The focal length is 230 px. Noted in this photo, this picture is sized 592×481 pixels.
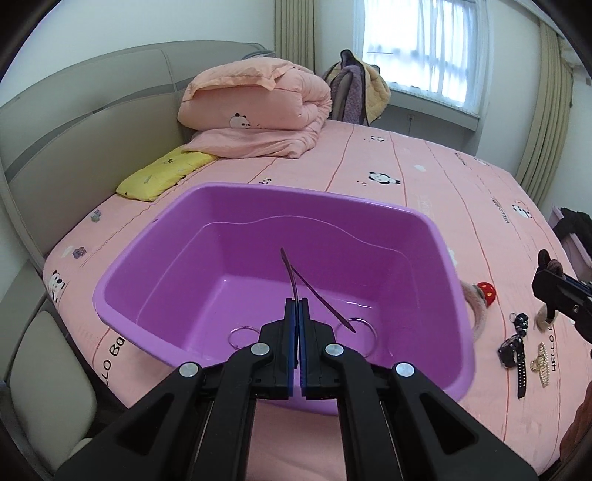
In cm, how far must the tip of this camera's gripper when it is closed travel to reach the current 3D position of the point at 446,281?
16.4

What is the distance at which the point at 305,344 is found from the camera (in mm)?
86

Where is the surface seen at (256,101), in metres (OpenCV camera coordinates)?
(-0.158, -0.571, 0.748)

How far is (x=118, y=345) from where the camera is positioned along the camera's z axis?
28.9 centimetres

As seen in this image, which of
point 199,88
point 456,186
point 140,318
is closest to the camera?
point 140,318

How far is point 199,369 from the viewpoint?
0.212ft

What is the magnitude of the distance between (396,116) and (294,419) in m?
3.021

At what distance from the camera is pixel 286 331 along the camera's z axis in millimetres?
93

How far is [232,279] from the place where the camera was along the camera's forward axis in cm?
42.1

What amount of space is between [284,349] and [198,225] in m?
0.301

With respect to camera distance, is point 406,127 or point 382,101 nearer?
point 382,101

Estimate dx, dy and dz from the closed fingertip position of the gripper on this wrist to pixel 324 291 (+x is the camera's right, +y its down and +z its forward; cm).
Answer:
(5.0, 4.3, 26.7)

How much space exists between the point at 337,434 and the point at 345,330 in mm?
169

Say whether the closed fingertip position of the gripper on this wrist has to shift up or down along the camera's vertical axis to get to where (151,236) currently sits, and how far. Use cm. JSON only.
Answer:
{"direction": "up", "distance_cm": 4.8}

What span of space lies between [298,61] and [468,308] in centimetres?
237.8

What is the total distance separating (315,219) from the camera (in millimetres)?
321

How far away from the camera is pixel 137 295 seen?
0.719ft

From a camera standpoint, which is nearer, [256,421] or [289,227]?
[256,421]

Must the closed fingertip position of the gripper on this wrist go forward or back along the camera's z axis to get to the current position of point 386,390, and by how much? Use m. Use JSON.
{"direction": "back", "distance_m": 0.068}

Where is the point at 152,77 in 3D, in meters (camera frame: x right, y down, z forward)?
(-0.653, -0.769, 0.649)

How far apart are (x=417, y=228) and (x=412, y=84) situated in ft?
9.399

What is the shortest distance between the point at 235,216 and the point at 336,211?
0.156m

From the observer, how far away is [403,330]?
0.265 metres

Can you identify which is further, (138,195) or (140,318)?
(138,195)

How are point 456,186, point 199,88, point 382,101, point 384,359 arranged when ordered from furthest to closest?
point 382,101 > point 456,186 > point 199,88 > point 384,359

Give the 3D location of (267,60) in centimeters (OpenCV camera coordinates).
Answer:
(-11.1, -72.1, 65.1)

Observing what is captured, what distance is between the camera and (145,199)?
638mm
